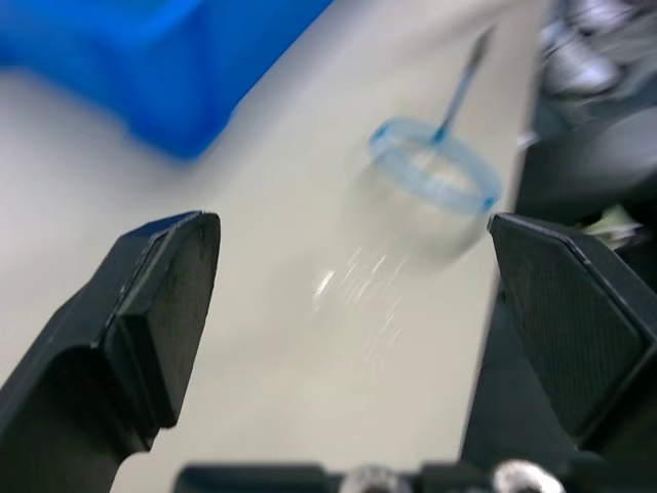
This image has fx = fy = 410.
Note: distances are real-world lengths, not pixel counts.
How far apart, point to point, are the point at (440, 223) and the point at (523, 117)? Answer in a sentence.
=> I get 11.3 centimeters.
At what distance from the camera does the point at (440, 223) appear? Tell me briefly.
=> Close to 22.6 centimeters.
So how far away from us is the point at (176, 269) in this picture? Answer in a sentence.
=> It's about 6.9 centimeters away.
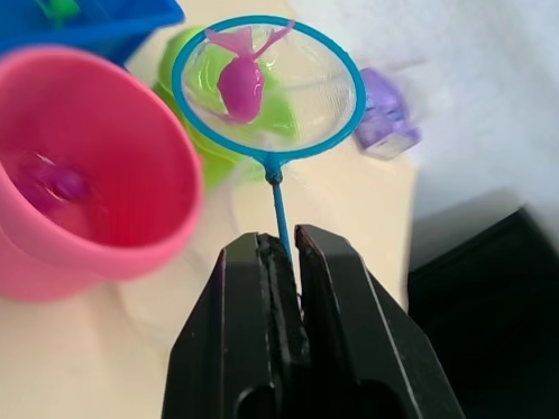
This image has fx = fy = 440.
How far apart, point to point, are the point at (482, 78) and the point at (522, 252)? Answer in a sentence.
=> I get 33.8 centimeters.
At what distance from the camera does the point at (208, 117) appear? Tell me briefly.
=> Close to 16.4 centimeters.
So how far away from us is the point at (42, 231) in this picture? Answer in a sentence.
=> It's about 16.7 centimeters away.
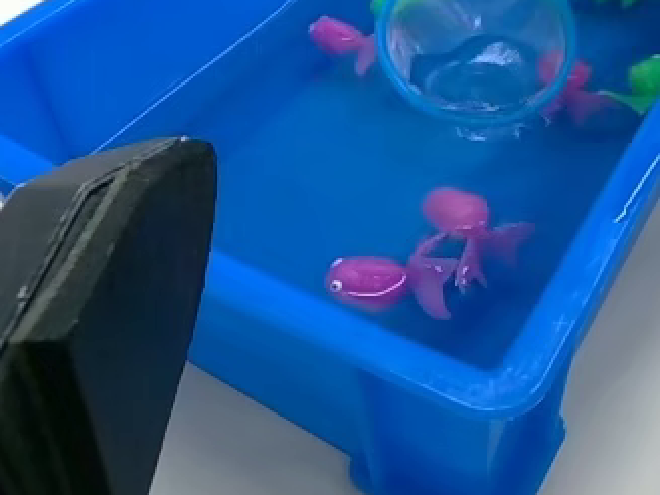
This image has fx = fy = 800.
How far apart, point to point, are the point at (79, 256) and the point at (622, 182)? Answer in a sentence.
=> I get 15.1 centimeters.
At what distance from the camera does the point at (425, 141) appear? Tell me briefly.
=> Close to 28.3 centimeters.
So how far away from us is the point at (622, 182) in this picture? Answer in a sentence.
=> It's about 18.5 centimeters away.
